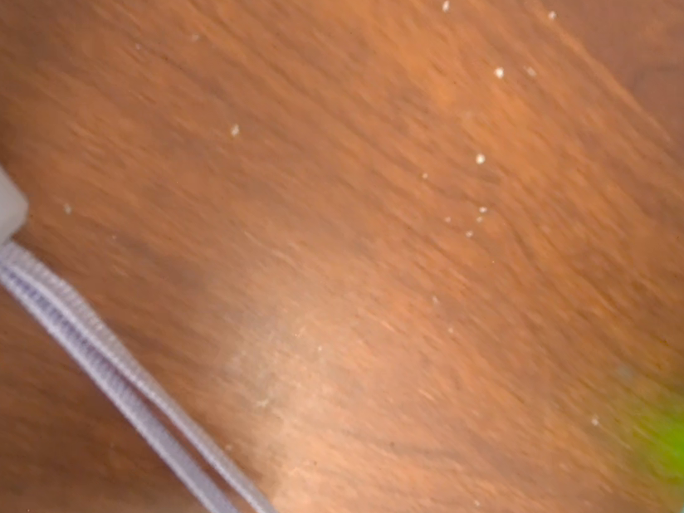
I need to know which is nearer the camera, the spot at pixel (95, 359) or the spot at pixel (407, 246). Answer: spot at pixel (95, 359)
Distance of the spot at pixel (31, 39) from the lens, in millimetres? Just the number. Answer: 88
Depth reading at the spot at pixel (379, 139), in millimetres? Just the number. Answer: 114
